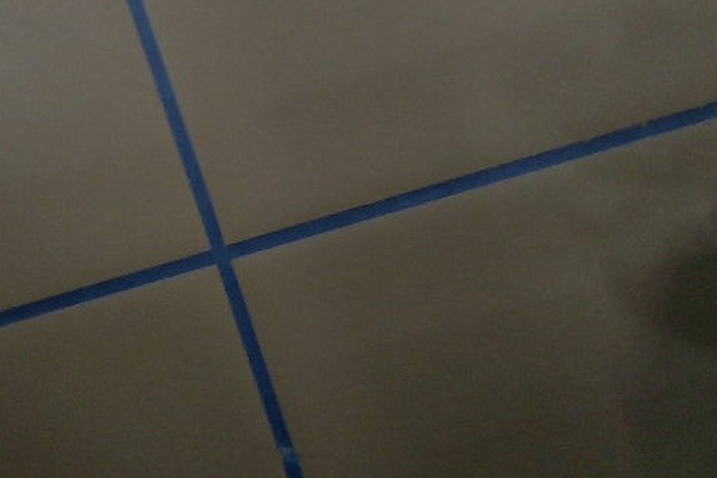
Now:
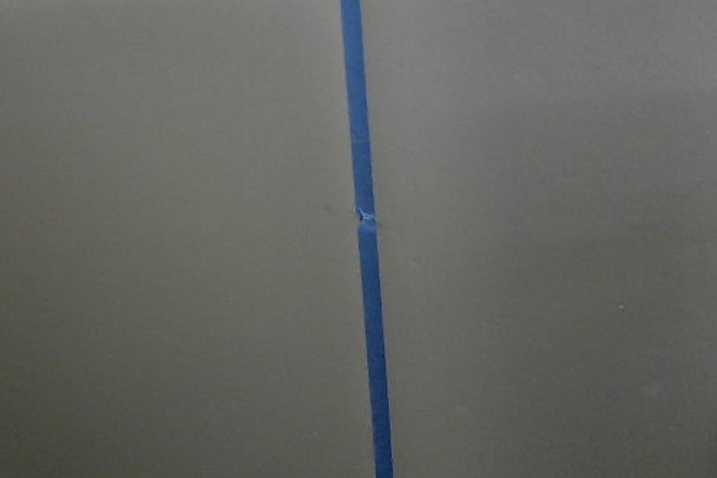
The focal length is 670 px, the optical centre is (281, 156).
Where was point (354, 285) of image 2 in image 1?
out of view
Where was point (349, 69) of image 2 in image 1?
[242, 340]
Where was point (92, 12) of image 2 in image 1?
[46, 333]
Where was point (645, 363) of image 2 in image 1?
out of view
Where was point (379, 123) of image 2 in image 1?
[275, 377]
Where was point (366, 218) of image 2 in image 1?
[283, 454]
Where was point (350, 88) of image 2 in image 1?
[247, 354]
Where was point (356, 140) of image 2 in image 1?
[261, 394]
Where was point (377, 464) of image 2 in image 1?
out of view
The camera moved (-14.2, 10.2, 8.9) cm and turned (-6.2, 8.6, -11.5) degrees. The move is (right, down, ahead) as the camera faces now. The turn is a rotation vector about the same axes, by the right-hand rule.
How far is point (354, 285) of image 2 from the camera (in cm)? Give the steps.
Same point in image 1: out of view, so can't triangulate
Estimated depth ~ 35.6 cm
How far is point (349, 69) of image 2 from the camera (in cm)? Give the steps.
Same point in image 1: (242, 340)
Lens distortion: small
With the camera's turn undone = (242, 340) rotated by (6.2, -8.6, 11.5) degrees = (113, 246)
Parallax in x = 113 - 349 = -236 px
Pixels from centre = 113 - 281 = -168 px
Depth = (focal length * move right - pixels from centre * move ahead) / parallax = (670 * (-14.2) - (-168) * 8.9) / (-236) = (-9514 - (-1495.2)) / (-236) = -8018.8 / (-236) = 34.0 cm
